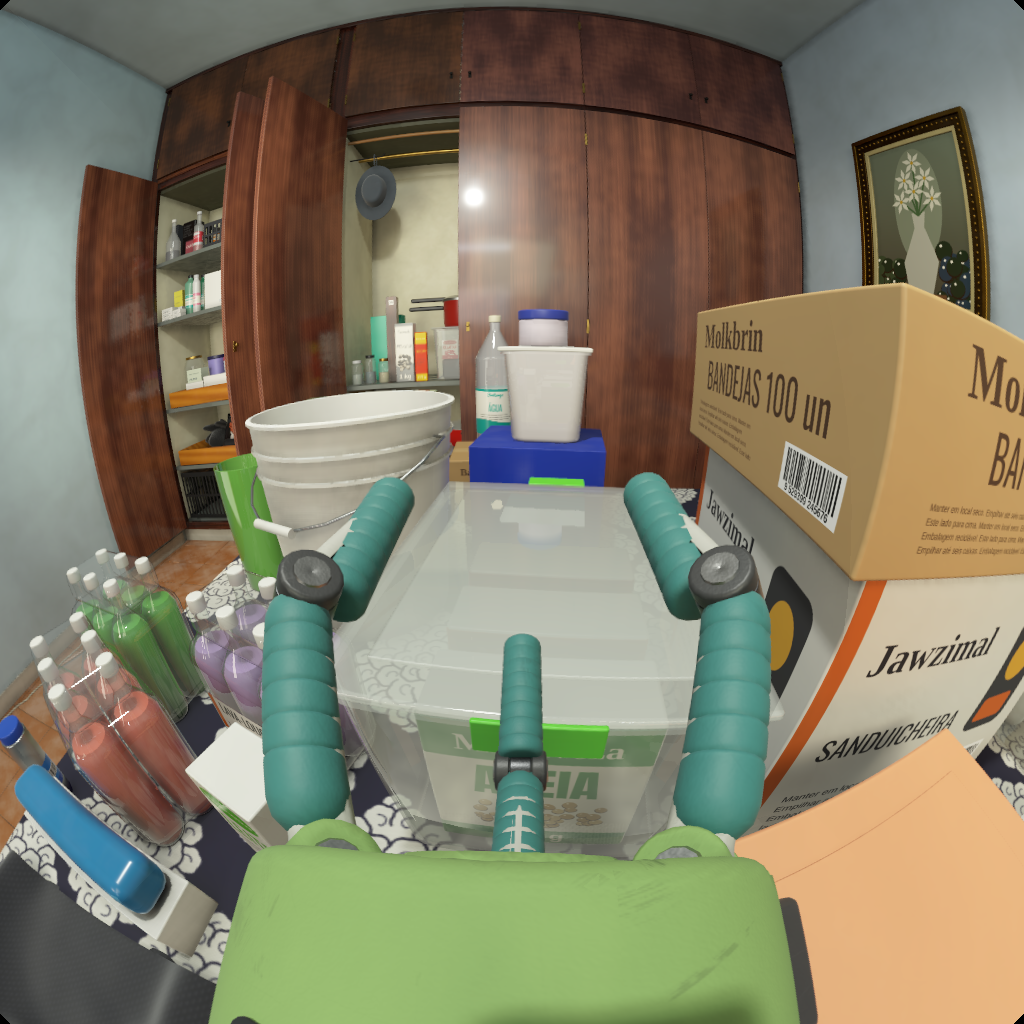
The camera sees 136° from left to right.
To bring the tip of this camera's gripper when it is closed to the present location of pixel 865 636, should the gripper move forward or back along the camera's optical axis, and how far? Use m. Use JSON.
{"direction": "forward", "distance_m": 0.060}

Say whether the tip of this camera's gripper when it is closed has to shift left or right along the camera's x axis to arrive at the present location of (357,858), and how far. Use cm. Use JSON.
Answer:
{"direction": "left", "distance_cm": 1.7}

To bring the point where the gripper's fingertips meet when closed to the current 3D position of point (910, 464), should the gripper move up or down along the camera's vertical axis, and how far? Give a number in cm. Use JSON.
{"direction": "up", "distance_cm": 4.0}

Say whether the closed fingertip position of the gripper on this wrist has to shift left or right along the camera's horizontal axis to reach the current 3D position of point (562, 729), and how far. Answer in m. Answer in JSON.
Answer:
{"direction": "right", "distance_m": 0.022}

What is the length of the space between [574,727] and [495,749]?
0.148 feet

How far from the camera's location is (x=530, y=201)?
1.491m

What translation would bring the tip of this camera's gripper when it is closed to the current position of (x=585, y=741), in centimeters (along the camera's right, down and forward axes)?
(3.5, 9.8, 6.5)

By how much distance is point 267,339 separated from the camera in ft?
4.078

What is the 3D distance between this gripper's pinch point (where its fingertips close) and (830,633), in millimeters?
212

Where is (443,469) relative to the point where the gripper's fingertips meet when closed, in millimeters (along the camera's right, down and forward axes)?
(-100, -78, 483)

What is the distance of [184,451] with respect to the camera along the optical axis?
1.903m

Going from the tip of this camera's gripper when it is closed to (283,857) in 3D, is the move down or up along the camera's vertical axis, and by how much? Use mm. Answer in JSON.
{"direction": "down", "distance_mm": 20}

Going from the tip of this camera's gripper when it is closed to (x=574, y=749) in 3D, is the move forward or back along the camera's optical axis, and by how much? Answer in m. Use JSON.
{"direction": "forward", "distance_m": 0.069}

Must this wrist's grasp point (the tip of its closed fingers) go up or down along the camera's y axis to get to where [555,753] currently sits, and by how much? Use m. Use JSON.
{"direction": "down", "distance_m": 0.108}

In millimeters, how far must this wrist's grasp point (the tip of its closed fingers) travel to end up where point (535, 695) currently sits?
43

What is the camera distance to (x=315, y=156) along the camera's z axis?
1.184 meters

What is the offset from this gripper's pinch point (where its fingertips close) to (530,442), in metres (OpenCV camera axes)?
(0.031, -0.144, 0.650)

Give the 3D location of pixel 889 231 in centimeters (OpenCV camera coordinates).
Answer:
(147.7, -109.7, 96.4)

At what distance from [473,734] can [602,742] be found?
66mm

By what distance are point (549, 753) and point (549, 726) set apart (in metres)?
0.022
